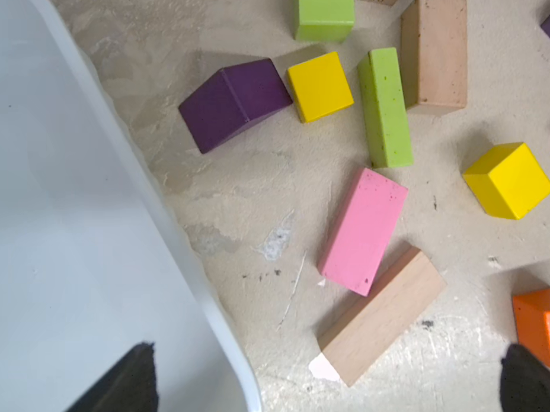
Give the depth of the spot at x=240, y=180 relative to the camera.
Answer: 225 millimeters from the camera.
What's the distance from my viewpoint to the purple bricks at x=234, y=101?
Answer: The camera is 196 millimeters from the purple bricks at x=234, y=101.
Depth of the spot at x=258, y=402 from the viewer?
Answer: I'd estimate 169 millimeters.
